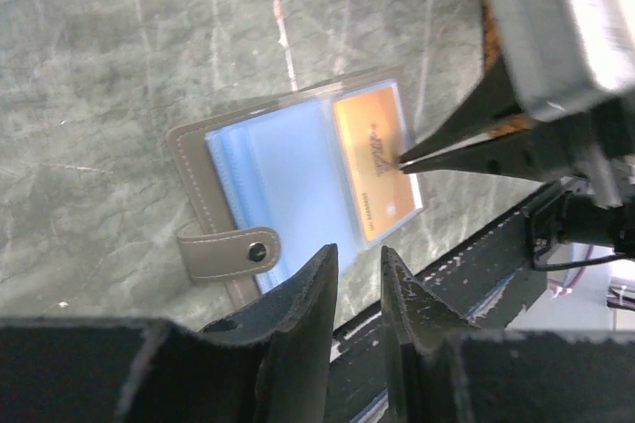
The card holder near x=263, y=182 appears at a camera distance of 18.6 centimetres.
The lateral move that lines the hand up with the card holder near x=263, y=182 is 4.7 centimetres left.
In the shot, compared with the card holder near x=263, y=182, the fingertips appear lower.
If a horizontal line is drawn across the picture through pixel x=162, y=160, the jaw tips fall below it.
